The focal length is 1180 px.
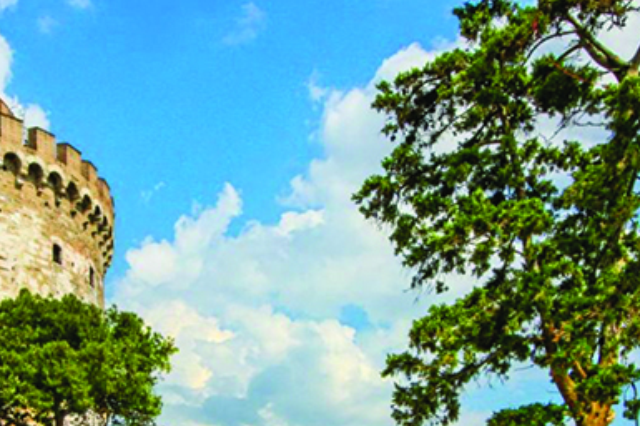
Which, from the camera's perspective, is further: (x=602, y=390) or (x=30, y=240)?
(x=30, y=240)

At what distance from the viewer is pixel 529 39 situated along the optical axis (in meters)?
15.2

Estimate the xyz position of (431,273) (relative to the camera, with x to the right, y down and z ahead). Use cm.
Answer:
(142, 78, 1507)

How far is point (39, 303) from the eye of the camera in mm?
29708

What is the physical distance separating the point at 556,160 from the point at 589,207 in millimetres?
1079

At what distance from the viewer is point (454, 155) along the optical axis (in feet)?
50.9

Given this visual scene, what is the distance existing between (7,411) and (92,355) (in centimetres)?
268

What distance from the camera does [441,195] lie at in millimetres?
15457

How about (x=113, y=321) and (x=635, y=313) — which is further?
(x=113, y=321)

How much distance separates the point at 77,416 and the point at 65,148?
9.46 meters

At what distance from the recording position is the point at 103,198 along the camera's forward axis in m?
39.4

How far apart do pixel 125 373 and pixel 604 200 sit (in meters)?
16.9

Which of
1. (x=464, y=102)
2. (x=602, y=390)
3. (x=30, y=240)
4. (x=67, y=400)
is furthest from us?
(x=30, y=240)

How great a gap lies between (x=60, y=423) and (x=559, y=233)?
706 inches

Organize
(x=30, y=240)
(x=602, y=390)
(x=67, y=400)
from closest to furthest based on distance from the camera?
(x=602, y=390), (x=67, y=400), (x=30, y=240)

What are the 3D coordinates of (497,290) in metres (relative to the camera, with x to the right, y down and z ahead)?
(2.10, 0.92, 13.97)

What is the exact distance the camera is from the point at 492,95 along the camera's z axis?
604 inches

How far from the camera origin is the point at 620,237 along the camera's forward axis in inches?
572

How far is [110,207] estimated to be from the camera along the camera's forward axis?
1586 inches

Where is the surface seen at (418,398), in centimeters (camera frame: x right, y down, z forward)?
(124, 234, 1484)

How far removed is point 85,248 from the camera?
37.9 meters

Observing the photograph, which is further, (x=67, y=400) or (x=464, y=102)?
(x=67, y=400)

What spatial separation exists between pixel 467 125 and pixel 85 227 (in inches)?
951
